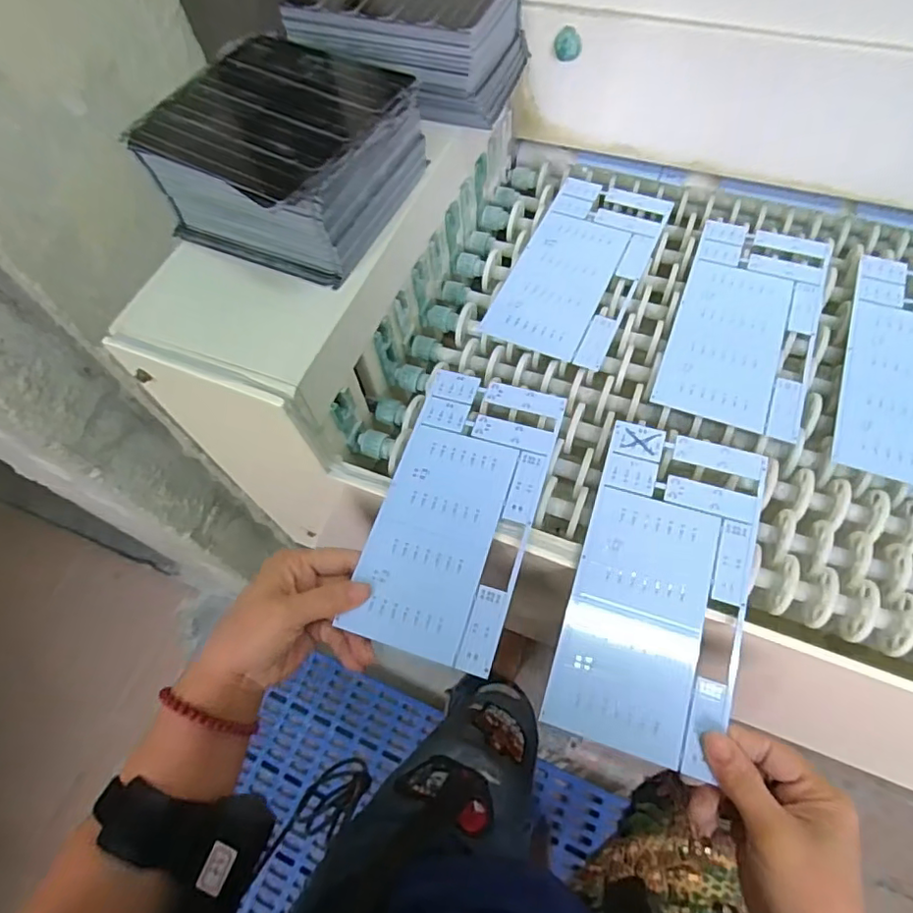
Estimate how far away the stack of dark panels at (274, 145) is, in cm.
40.1
